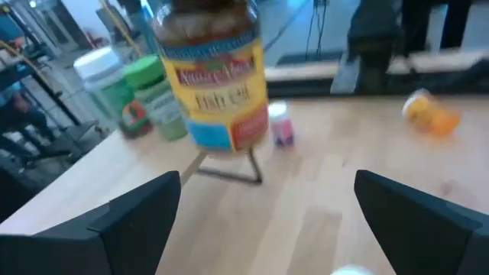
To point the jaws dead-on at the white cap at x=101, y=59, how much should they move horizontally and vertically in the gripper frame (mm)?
198 to the left / 44 up
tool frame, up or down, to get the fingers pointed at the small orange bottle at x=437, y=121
down
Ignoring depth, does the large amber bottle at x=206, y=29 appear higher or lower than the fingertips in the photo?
Higher.
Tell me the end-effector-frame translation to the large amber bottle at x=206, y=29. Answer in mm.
34 to the left / 67 up / 60 forward
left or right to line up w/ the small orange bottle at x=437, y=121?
right
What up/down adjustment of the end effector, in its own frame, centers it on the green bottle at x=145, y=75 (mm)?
29 up
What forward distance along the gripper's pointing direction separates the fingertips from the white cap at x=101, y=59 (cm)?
23
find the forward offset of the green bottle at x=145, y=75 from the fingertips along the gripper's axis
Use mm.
185
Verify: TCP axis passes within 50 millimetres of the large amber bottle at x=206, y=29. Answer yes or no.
No.
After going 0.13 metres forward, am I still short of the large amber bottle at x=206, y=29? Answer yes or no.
No.
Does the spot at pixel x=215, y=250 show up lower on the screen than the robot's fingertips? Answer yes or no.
Yes.
